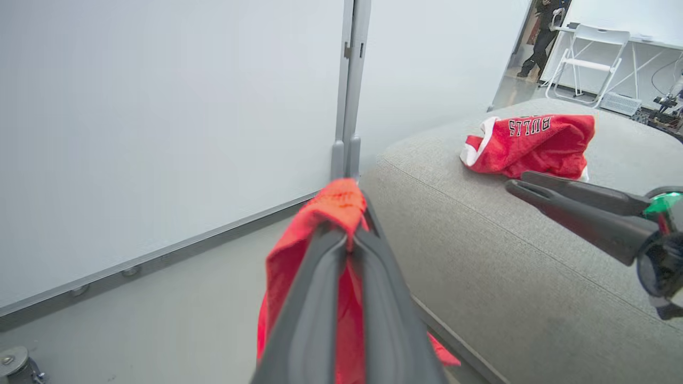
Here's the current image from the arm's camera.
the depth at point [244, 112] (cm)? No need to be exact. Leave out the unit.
53
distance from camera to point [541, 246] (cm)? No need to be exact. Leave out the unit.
33
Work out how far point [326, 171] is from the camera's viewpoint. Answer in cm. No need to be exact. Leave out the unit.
78
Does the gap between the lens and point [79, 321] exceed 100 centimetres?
no
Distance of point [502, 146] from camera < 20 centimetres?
no
